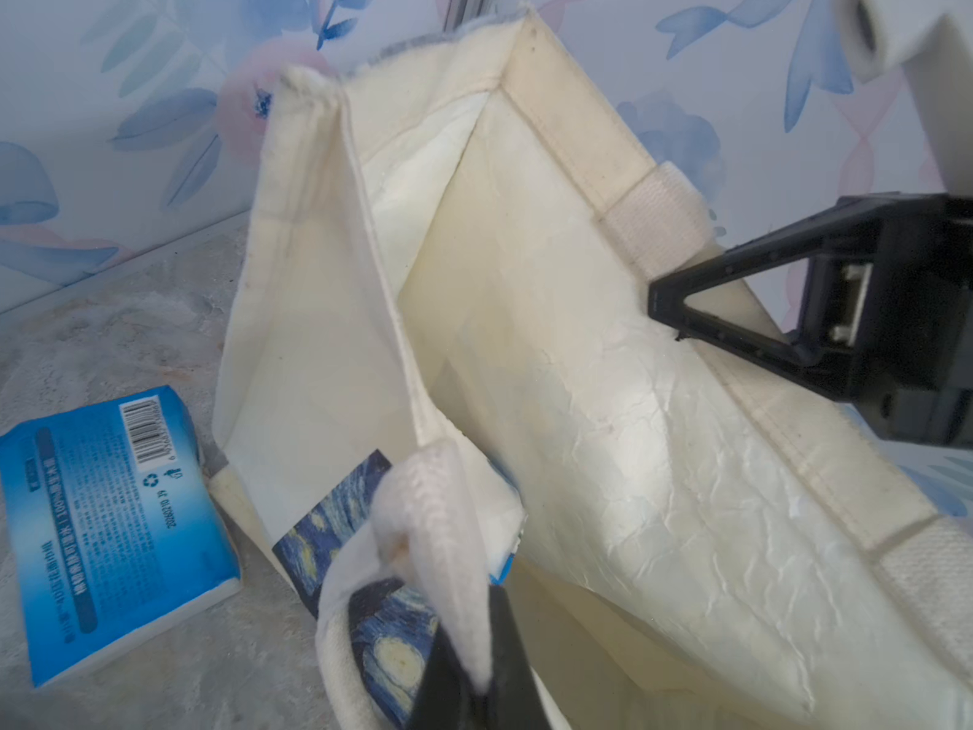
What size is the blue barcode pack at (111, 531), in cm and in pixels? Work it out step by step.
Physical size ≈ 13.2 cm
Opposite edges: (79, 408), (140, 642)
Size in pixels = √((140 - 79)² + (642 - 408)²) = 242 px
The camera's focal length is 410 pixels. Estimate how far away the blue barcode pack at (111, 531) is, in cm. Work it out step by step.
Depth = focal length × physical size / size in pixels = 410 × 13.2 / 242 = 22.4 cm
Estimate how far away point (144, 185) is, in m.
0.35
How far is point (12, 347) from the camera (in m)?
0.31
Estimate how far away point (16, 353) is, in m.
0.31
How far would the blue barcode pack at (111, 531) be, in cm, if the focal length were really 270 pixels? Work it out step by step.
Depth = focal length × physical size / size in pixels = 270 × 13.2 / 242 = 14.7 cm
